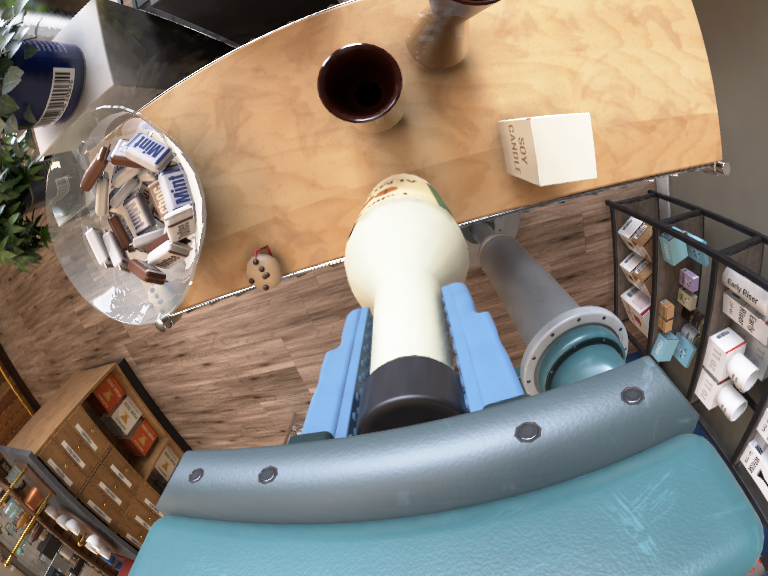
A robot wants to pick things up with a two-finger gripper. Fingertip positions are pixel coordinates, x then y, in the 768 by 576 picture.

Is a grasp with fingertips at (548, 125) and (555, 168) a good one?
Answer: No

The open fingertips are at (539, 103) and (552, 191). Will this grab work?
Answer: Yes

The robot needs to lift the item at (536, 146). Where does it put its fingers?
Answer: [[543, 104], [560, 188]]

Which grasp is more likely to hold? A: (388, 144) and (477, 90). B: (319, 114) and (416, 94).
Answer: B

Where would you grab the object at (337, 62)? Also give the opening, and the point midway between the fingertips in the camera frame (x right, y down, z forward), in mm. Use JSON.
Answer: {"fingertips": [[320, 119], [408, 60]], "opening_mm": 76, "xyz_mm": [-14, -140, 219]}

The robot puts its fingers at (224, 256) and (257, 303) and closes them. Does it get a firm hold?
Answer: No

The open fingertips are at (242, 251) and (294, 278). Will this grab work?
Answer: Yes

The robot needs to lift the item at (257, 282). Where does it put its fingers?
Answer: [[245, 249], [286, 287]]

